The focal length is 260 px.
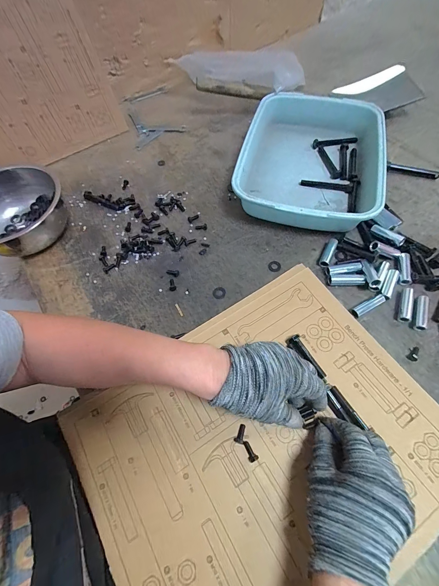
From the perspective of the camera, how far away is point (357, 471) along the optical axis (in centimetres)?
22.3

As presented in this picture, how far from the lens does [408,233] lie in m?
0.447

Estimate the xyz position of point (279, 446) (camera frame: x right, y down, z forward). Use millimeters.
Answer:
(67, 171, 292)

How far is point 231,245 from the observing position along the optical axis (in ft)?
1.454

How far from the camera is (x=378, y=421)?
29.9cm

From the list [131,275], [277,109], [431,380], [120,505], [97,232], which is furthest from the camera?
[277,109]

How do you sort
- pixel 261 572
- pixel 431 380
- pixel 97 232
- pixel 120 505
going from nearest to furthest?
1. pixel 261 572
2. pixel 120 505
3. pixel 431 380
4. pixel 97 232

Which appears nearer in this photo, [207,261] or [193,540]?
[193,540]

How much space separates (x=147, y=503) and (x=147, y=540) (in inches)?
1.13

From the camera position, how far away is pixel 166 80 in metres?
0.702

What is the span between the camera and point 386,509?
0.684ft

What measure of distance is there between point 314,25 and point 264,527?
54.14 inches

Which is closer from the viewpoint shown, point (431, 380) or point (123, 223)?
point (431, 380)

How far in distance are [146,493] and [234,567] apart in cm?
10.6

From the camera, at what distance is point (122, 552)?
252 millimetres

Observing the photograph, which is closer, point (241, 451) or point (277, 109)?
point (241, 451)

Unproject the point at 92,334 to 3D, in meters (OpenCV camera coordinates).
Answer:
(-0.128, 0.041, 0.264)

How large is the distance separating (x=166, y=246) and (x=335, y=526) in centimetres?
39.6

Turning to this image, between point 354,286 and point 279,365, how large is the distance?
0.214m

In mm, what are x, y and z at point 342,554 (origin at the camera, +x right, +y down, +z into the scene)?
(94, 198, 199)

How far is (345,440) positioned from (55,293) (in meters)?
0.432

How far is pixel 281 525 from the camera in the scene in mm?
261

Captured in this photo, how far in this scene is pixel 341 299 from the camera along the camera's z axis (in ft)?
1.283
